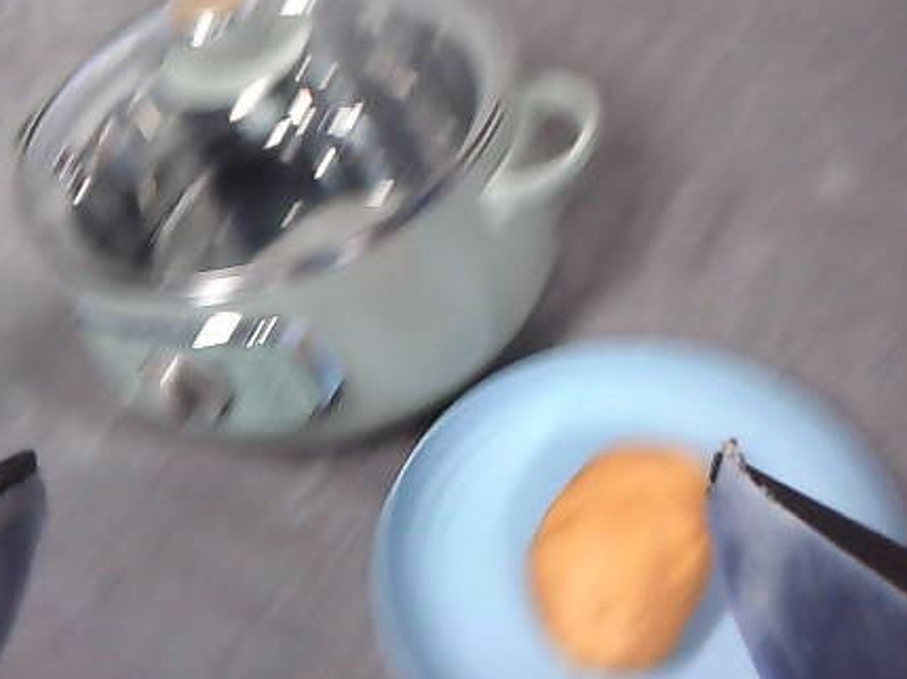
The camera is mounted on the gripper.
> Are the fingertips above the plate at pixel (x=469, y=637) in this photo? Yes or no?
yes
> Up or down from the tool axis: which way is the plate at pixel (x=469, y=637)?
down
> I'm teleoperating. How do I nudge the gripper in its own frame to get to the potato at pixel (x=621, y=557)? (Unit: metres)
0.09 right, 0.14 down, 0.16 forward
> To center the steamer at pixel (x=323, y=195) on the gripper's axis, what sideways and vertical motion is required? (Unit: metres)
0.03 left, 0.07 down
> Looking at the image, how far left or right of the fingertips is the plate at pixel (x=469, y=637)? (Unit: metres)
0.04 right
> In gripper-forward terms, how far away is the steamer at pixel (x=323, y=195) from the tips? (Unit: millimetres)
411
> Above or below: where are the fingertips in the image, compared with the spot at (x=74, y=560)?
above
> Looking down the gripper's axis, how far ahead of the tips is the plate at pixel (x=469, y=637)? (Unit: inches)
8
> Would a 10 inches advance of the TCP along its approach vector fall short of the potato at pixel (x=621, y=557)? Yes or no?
no
